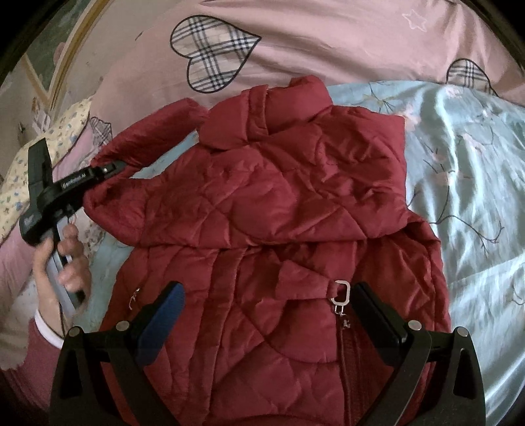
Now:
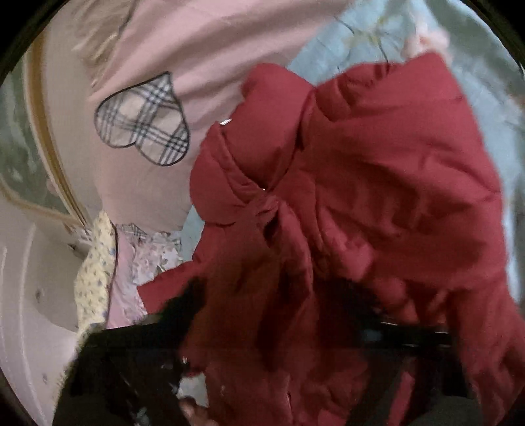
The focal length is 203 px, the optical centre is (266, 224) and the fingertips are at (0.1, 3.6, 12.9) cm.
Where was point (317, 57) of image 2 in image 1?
[343, 93]
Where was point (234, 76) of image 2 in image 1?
[292, 71]
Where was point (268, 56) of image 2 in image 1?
[319, 75]
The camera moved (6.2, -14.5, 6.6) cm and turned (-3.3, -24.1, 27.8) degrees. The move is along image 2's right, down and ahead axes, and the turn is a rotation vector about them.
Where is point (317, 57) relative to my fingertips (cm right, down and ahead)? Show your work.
Match in image 1: (343, 93)
Lens distortion: too large to triangulate
Depth by eye ≈ 17.4 cm
Right of the camera ≈ 6.1 cm
Down from the camera ≈ -19.9 cm
Offset = (right, down, depth) - fingertips = (6.1, -19.9, 17.4) - (0.1, 3.6, 12.9) = (6.0, -23.5, 4.5) cm
Between the fingers? no
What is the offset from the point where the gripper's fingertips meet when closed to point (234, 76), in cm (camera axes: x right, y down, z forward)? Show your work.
Match in image 1: (292, 71)
Lens distortion: too large to triangulate
Depth by eye ≈ 22.5 cm
Right of the camera ≈ -4.4 cm
Down from the camera ≈ -20.7 cm
Offset = (right, down, depth) - fingertips = (-4.4, -20.7, 22.5) - (0.1, 3.6, 12.9) = (-4.5, -24.3, 9.6) cm
Between the fingers? no
